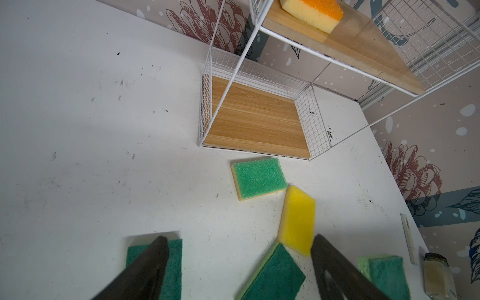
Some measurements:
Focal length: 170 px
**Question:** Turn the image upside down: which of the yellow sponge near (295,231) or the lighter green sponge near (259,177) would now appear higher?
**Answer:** the yellow sponge

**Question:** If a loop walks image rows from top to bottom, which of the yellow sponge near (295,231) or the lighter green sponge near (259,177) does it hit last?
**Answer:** the yellow sponge

